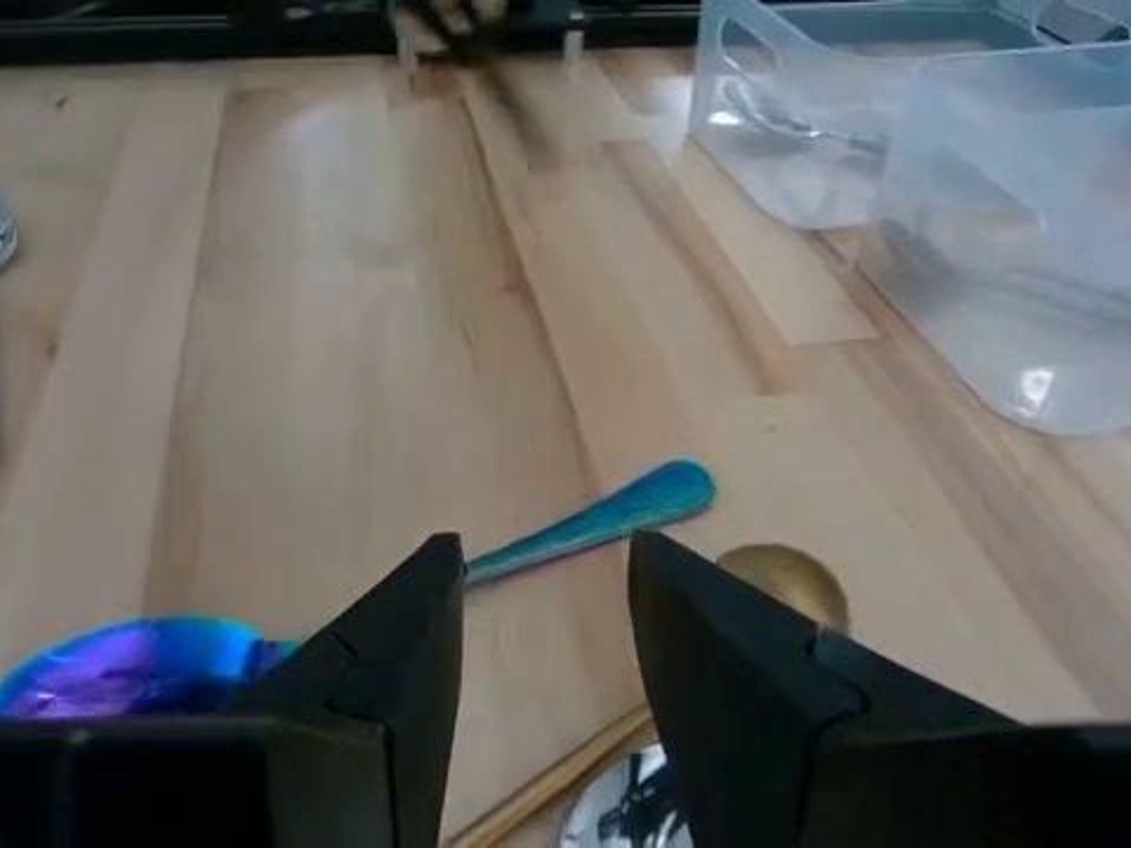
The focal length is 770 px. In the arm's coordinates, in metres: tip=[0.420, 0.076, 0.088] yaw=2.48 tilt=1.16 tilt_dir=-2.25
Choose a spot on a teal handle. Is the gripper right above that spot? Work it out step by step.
Teal handle: at (587, 519)
Going straight down, the gripper lands at: (520, 815)
Offset right in the picture ≈ 0.023 m
Offset up in the picture ≈ 0.085 m
Picture right, in the arm's axes = (cos(yaw), sin(yaw)) = (cos(2.48), sin(2.48)) = (-0.789, 0.614)
Picture up, in the arm's axes = (-sin(yaw), cos(yaw)) = (-0.614, -0.789)
Move = offset right * picture right + offset up * picture up = 0.023 * (-0.789, 0.614) + 0.085 * (-0.614, -0.789) = (-0.070, -0.053) m
Goal = tip + move = (0.420, 0.076) + (-0.070, -0.053) = (0.350, 0.023) m
Distance to move = sqrt((-0.070)^2 + (-0.053)^2) = 0.088 m
Lined up (within 0.02 m)? 0.088 >= 0.02, so no
